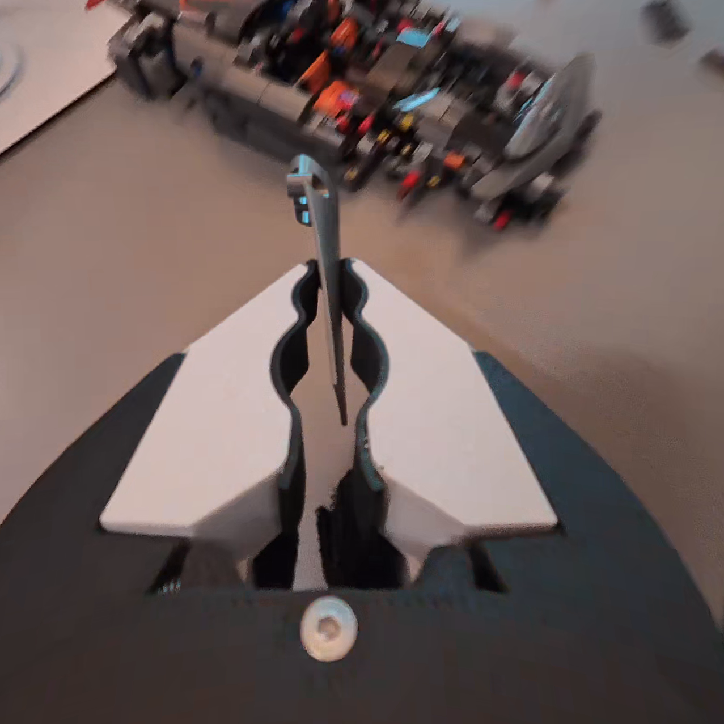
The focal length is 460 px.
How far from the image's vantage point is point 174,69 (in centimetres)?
26.6

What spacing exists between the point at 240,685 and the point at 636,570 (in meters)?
0.050

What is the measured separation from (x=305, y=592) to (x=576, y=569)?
0.114 feet

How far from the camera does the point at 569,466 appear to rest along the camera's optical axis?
76 millimetres

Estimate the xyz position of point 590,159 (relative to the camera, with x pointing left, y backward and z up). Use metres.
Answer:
(-0.126, -0.251, 0.114)

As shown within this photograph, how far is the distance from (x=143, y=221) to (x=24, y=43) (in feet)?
0.638

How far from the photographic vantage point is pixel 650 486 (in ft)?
0.658

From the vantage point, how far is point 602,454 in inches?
8.05

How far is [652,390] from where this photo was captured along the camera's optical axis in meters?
0.212

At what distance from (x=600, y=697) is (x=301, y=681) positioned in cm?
2.9

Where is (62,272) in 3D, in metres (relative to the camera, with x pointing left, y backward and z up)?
(0.165, -0.236, 0.050)

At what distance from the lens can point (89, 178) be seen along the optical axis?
0.255 meters

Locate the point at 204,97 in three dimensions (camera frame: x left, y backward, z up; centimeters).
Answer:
(8.9, -23.6, 15.0)

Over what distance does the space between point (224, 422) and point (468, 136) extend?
18.6 centimetres

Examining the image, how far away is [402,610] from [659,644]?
29mm

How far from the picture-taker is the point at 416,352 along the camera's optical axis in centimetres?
9.6

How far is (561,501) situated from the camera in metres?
0.071

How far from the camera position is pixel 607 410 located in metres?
0.210
